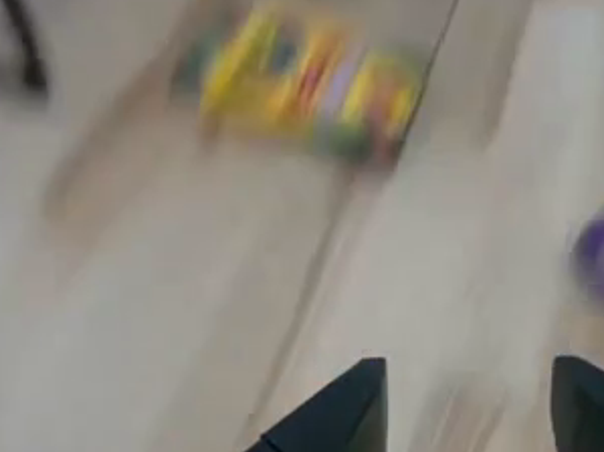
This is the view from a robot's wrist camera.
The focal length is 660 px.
The actual distance between the spot at pixel x=289, y=237 and the spot at pixel x=176, y=85 is close to 10.0 cm.
Relative to the camera, the spot at pixel x=518, y=448 sits at a depth of 23.2 cm.
From the spot at pixel x=154, y=136 to the spot at pixel x=190, y=134 it is 1.6 cm.
The camera's distance to the spot at pixel x=289, y=237 comes out to 28.5 cm.
